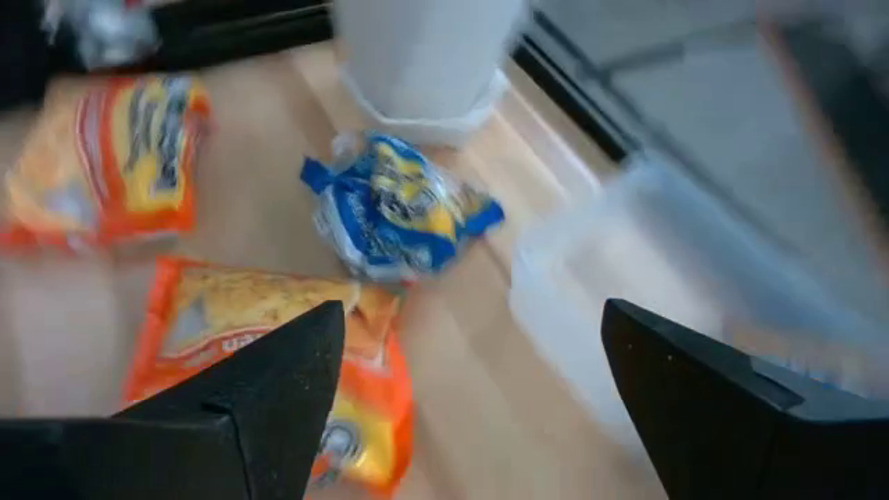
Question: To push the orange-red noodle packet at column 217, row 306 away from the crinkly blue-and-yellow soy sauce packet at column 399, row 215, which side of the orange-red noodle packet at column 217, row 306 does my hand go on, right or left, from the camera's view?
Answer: Right.

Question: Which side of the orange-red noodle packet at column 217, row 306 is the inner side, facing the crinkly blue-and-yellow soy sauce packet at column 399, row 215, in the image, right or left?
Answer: Right.

